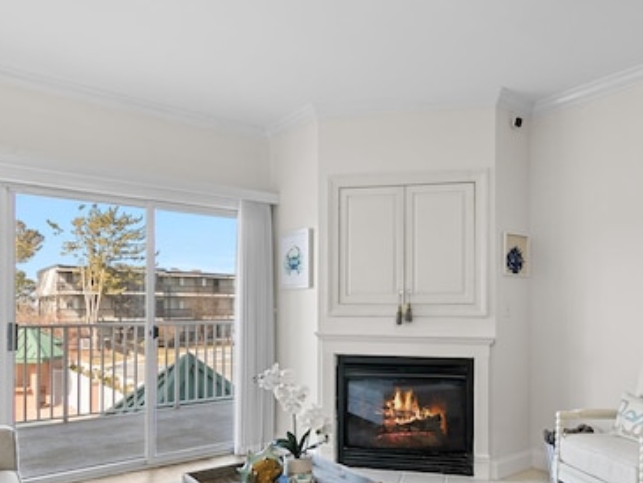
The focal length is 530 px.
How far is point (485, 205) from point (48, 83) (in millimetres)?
2919

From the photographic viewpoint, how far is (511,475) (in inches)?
136

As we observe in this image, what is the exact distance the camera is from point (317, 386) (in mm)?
3730

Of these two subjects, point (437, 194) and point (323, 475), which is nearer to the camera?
point (323, 475)

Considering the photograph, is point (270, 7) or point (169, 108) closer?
point (270, 7)

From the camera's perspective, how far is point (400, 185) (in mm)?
3760

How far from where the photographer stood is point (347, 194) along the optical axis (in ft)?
12.6

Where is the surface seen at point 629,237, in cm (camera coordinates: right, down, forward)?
(194, -1, 332)

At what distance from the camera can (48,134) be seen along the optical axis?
3466mm

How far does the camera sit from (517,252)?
3.71 metres

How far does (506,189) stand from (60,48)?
2881mm

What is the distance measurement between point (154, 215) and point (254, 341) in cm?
120

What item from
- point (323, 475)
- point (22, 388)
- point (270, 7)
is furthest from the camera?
point (22, 388)

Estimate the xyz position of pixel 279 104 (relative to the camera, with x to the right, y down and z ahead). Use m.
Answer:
(-0.30, -0.95, 3.91)

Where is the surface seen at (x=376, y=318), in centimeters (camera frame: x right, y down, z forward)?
(39, 56, 369)

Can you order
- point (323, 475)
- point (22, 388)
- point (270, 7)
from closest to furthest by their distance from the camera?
point (323, 475) < point (270, 7) < point (22, 388)

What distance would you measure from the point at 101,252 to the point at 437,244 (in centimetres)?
235

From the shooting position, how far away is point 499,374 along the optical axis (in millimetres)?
3509

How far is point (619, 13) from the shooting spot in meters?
2.72

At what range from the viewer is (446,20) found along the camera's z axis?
9.13ft

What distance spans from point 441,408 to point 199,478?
6.70 feet

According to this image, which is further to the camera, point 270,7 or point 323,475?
point 270,7

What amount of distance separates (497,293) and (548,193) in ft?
2.73
